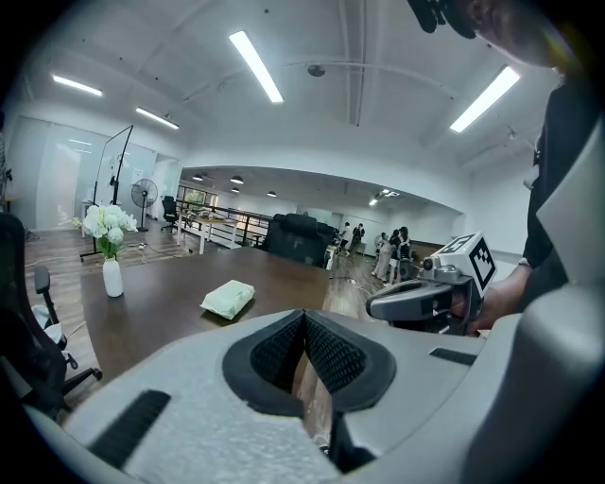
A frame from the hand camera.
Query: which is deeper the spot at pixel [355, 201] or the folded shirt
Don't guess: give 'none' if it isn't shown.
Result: none
Query: Under 8 ft from the camera, the spot at pixel [295, 244]? Write 1 for yes and 0 for no.
Result: 1
Query: How far off is the spot at pixel [329, 233] from whoever took this picture?
Result: 7.5 ft
